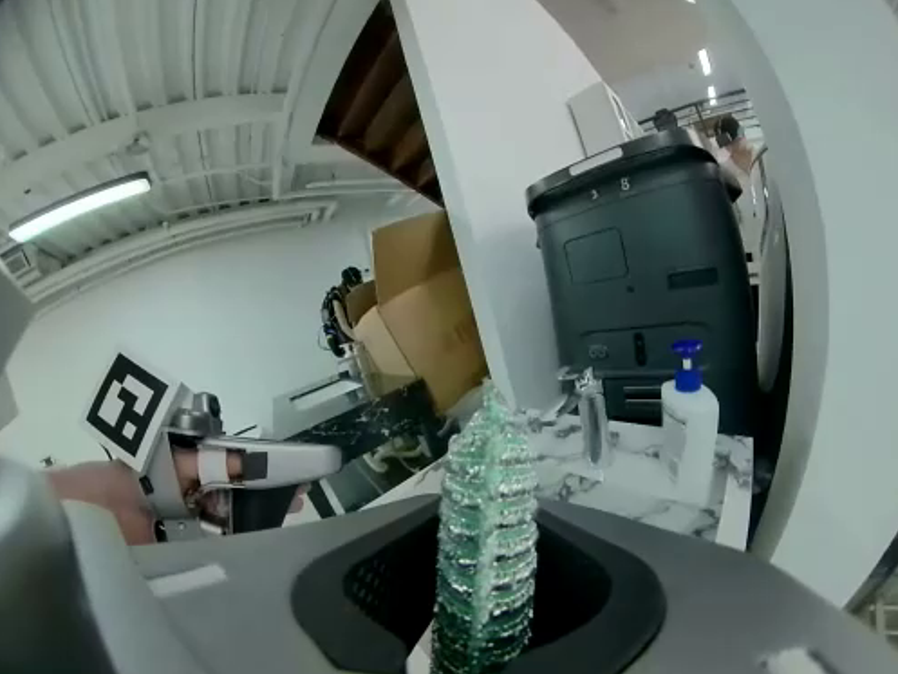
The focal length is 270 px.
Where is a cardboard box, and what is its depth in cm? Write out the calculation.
Location: (420, 331)
Edges: (386, 226), (432, 398)
Span in pixels = √((432 − 386)² + (398 − 226)²) = 178 px
Physical span ≈ 58.6 cm
Distance from the camera = focal length × physical span ÷ span in pixels = 270 × 58.6 ÷ 178 = 88.9 cm
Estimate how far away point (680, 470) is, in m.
0.281
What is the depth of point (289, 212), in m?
2.310
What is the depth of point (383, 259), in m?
0.765
